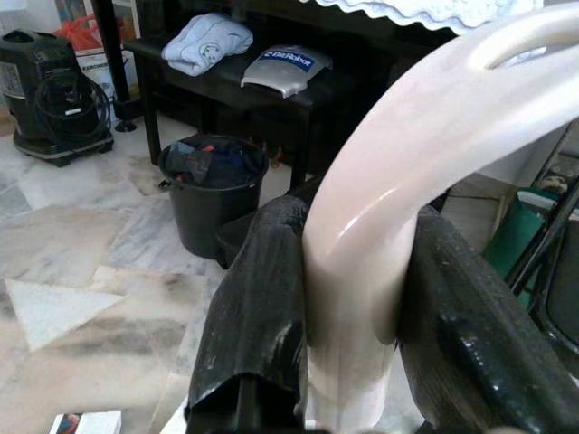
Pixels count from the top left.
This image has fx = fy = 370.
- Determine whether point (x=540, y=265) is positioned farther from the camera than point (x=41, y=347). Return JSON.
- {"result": false}
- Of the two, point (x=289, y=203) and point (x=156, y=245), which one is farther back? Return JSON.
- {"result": "point (x=156, y=245)"}
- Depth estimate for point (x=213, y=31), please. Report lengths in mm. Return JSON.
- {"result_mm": 1025}
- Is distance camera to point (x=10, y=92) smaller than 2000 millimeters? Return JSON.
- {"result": true}
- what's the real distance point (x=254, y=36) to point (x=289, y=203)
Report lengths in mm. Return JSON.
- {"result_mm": 1128}
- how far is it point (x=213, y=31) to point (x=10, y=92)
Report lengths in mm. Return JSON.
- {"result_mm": 776}
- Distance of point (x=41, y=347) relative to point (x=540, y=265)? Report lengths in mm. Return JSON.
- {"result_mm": 1058}
